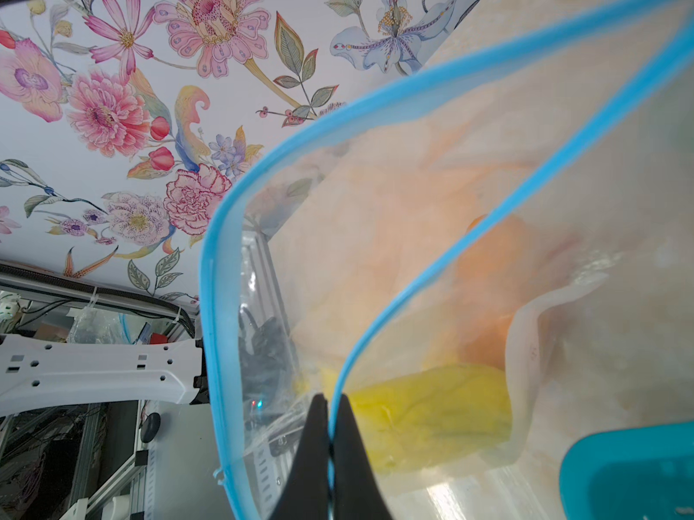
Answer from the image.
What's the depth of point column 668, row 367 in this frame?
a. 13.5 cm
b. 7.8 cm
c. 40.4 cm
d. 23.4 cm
d.
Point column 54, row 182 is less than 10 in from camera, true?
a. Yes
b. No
b.
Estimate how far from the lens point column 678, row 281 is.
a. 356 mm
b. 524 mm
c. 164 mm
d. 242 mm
d.
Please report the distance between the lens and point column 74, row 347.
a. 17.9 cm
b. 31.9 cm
b.
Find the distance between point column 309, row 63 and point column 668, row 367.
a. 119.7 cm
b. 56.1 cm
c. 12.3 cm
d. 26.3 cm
b.
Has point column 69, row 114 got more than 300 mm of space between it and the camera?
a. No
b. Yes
b.
